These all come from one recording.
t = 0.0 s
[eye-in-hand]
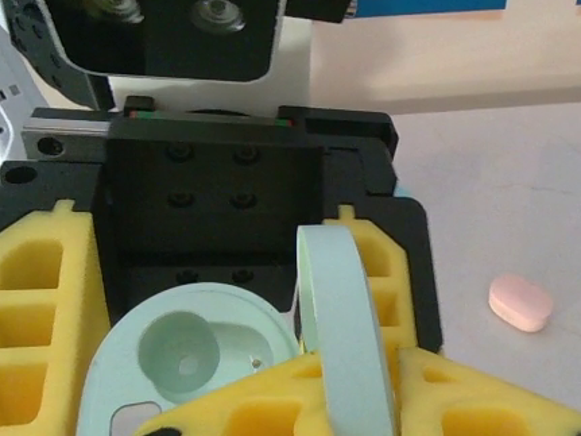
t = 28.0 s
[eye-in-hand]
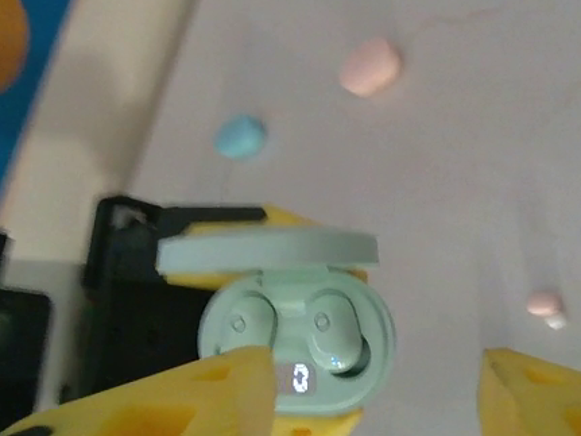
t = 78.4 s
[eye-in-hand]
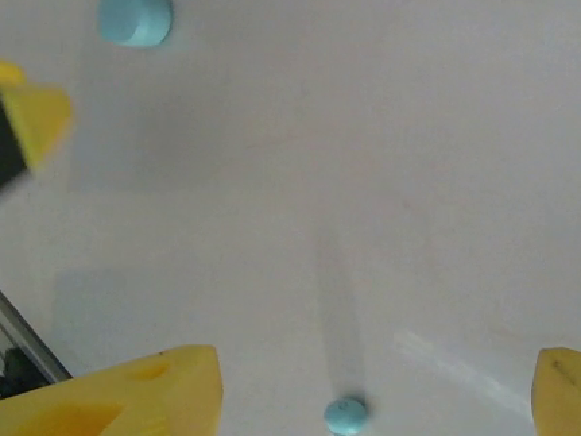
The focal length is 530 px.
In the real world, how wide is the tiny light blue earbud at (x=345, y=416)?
2.0 cm
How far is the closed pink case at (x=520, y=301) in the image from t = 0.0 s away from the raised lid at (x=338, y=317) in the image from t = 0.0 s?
44.3 cm
